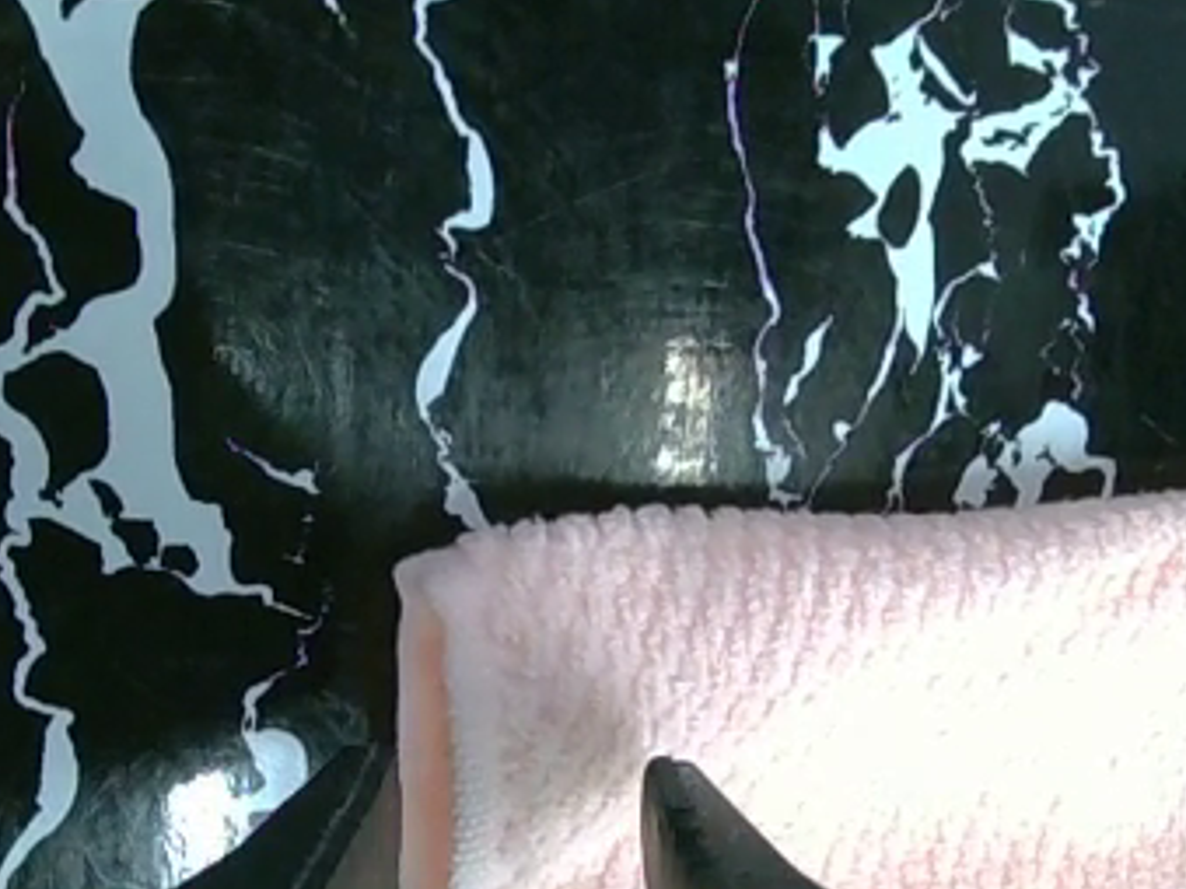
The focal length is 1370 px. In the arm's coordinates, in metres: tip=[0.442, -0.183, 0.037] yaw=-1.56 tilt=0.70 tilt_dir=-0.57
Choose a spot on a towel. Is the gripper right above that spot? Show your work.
Towel: pixel (1166, 757)
Going straight down, the gripper lands at: (485, 757)
Offset right in the image ~ 0.118 m
Offset up in the image ~ -0.020 m
Image right, in the arm's axes = (cos(yaw), sin(yaw)) = (cos(-1.56), sin(-1.56)) = (0.011, -1.000)
Image up, in the arm's axes = (-sin(yaw), cos(yaw)) = (1.000, 0.011)
Move = offset right * image right + offset up * image up = 0.118 * (0.011, -1.000) + (-0.020) * (1.000, 0.011) = (-0.019, -0.118) m
Target = tip + move = (0.442, -0.183) + (-0.019, -0.118) = (0.423, -0.301) m
Distance to move = sqrt((-0.019)**2 + (-0.118)**2) = 0.120 m
Lined up (within 0.02 m)? 0.120 >= 0.02, so no
